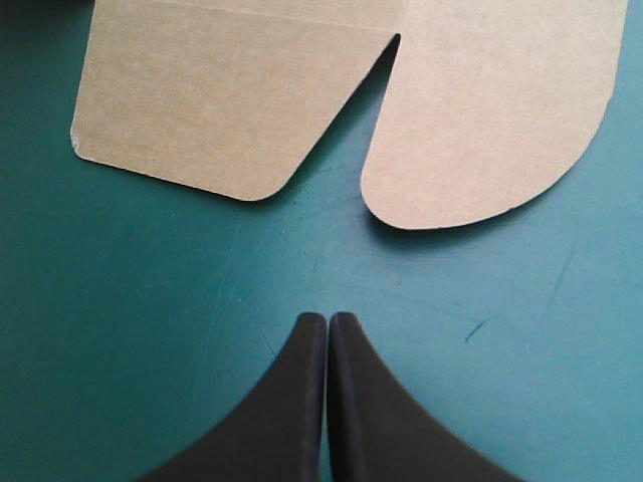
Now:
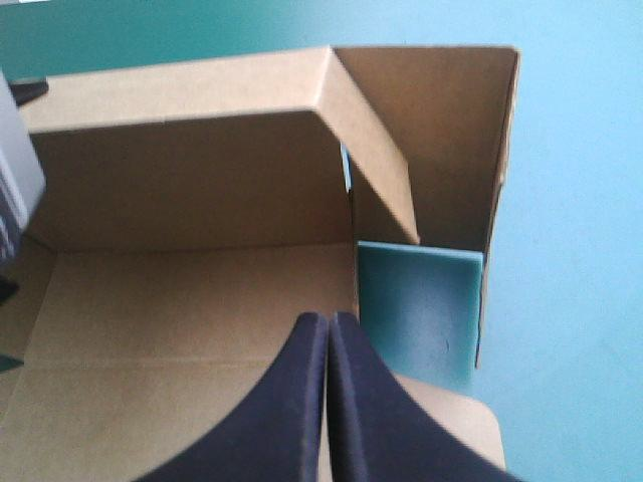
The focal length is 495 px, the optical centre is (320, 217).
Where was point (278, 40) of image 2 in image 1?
out of view
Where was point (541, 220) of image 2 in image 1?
out of view
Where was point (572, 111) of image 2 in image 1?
out of view
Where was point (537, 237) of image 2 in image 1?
out of view
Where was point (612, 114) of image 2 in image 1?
out of view
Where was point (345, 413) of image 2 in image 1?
on the gripper
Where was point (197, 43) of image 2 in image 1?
out of view
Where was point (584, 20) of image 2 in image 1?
out of view
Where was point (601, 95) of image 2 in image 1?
out of view
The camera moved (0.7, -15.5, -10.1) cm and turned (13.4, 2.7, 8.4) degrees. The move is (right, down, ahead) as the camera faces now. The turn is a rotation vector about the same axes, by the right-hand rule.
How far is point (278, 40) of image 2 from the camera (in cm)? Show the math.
Same point in image 1: out of view, so can't triangulate
Depth by eye: about 57.8 cm
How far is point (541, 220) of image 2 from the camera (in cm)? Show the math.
Same point in image 1: out of view, so can't triangulate
Depth by eye: about 41.3 cm
